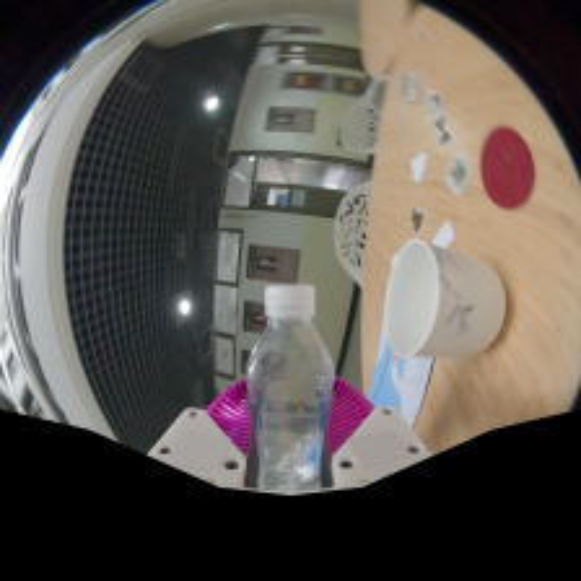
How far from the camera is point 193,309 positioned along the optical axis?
330.5 centimetres

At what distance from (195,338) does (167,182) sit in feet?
7.888

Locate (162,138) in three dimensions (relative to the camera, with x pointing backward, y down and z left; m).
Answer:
(-1.860, -1.765, 1.506)

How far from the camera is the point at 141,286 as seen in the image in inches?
82.49

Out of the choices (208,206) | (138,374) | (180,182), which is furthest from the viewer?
(208,206)

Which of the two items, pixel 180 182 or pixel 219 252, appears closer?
pixel 180 182

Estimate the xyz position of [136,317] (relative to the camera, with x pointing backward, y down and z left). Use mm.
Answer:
(-2019, 302, 1670)

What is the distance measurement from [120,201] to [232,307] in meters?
2.992

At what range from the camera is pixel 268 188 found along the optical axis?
415.2cm

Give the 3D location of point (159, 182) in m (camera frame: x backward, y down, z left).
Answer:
(-2.109, -1.253, 1.540)

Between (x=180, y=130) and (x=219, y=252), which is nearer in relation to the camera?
(x=180, y=130)

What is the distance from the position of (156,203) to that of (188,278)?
127.3 cm

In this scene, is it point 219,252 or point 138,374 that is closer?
point 138,374

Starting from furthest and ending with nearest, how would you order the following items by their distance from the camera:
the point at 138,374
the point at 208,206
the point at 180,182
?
the point at 208,206, the point at 180,182, the point at 138,374

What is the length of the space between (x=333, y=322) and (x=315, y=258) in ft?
4.163

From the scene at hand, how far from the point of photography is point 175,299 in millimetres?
2816

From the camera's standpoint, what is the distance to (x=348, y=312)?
4204mm

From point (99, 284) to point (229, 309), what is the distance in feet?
9.441

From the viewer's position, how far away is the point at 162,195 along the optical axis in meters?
2.226

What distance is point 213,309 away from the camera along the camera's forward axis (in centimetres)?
412.2

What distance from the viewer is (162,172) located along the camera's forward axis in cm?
209.3

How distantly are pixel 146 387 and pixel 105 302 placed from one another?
3.823ft

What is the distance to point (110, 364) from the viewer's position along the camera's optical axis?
1584 millimetres
